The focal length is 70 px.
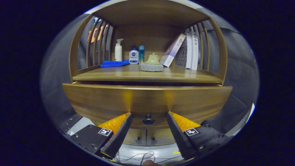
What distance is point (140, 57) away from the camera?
1.444 feet

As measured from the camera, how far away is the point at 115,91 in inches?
4.69

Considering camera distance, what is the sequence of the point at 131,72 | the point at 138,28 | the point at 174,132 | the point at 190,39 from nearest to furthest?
the point at 174,132 → the point at 131,72 → the point at 190,39 → the point at 138,28

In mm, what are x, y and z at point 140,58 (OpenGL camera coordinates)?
(-60, 189, -443)

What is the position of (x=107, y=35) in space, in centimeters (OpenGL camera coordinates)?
(-26.1, 34.7, -29.4)

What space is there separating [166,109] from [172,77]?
7.8cm

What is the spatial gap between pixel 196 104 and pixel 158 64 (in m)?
0.159

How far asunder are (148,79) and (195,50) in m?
0.336

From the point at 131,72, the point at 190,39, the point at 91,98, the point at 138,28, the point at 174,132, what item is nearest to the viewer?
the point at 174,132

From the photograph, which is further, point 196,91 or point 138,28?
point 138,28

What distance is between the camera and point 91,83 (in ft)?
0.508

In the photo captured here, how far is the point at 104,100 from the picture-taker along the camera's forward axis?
0.127m

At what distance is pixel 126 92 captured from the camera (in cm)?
12.1

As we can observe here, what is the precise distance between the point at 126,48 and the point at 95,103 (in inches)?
17.61

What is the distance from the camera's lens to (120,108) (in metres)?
0.135

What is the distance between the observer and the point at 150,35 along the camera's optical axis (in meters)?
0.399

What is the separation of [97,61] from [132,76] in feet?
1.001

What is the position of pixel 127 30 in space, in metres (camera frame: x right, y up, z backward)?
(-0.154, 0.436, -0.368)

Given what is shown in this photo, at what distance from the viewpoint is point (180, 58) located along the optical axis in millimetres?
390

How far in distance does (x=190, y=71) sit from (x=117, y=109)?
11.85 inches

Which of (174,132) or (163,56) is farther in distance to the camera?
(163,56)

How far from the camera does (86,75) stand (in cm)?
16.8

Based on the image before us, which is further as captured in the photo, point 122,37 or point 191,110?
point 122,37
